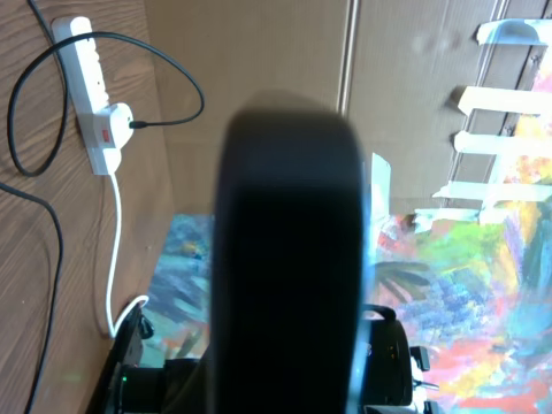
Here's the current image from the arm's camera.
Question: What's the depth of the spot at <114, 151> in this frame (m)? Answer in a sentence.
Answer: From the viewpoint of this photo, the spot at <114, 151> is 0.523 meters away.

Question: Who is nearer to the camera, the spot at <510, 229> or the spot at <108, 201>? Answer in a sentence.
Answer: Out of the spot at <510, 229> and the spot at <108, 201>, closest to the camera is the spot at <108, 201>.

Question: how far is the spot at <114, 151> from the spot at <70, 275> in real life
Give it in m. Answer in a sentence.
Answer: From the spot at <70, 275> to the spot at <114, 151> it is 0.184 meters.

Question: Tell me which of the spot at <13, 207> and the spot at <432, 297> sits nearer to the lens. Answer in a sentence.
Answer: Comparing the spot at <13, 207> with the spot at <432, 297>, the nearer to the camera is the spot at <13, 207>.

